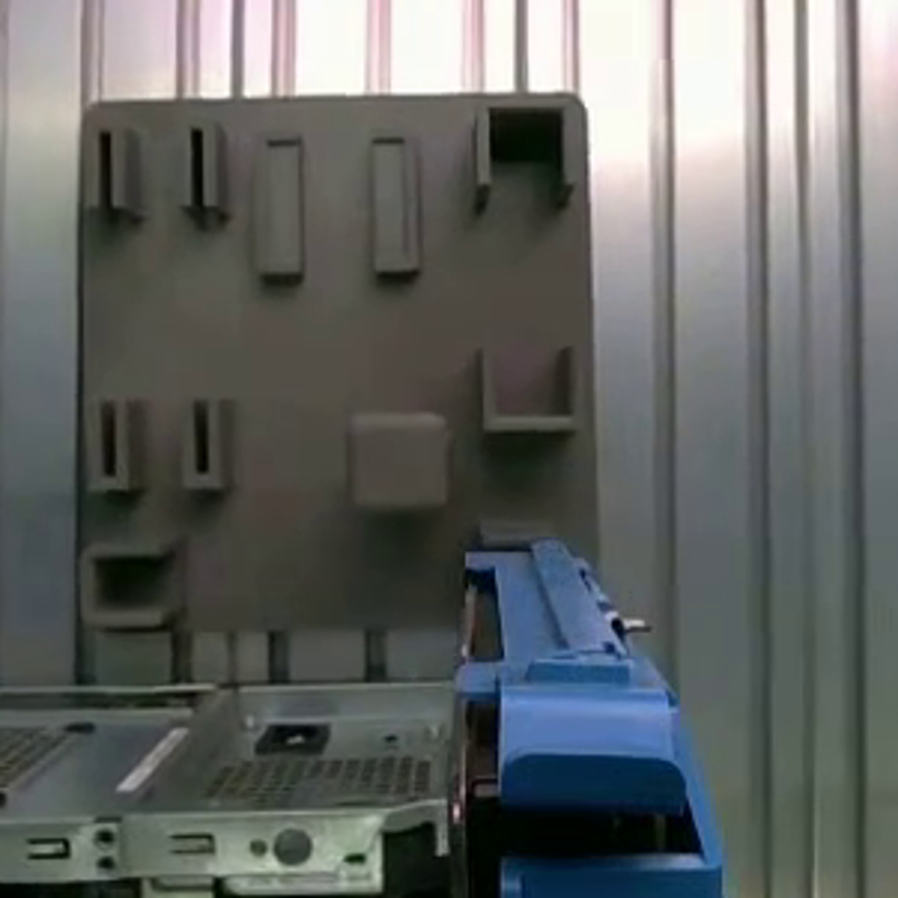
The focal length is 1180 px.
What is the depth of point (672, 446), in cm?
49.1
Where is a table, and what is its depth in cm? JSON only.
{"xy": [875, 278], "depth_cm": 49.4}
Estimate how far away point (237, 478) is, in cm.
47.6
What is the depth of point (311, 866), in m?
0.31
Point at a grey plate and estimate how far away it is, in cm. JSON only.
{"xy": [335, 365], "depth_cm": 47.8}
